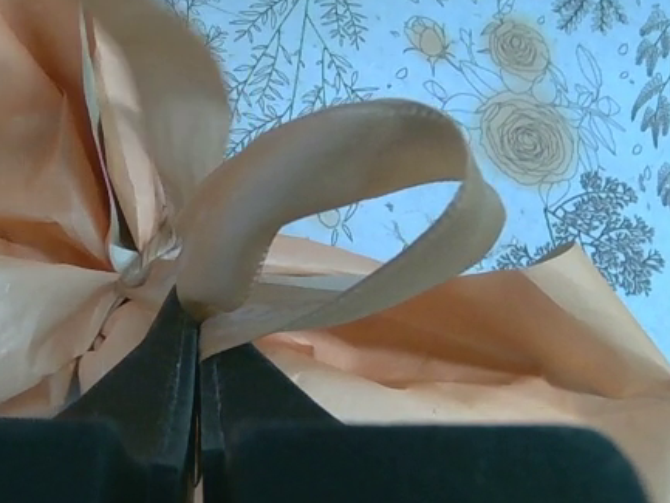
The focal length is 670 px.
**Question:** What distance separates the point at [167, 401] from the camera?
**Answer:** It's roughly 3.2 inches from the lens.

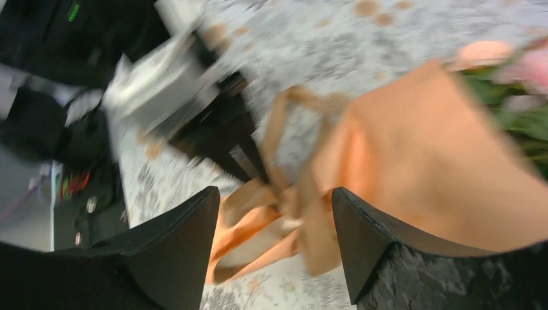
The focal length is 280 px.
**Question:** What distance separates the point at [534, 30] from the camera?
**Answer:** It's roughly 13.8 inches from the lens.

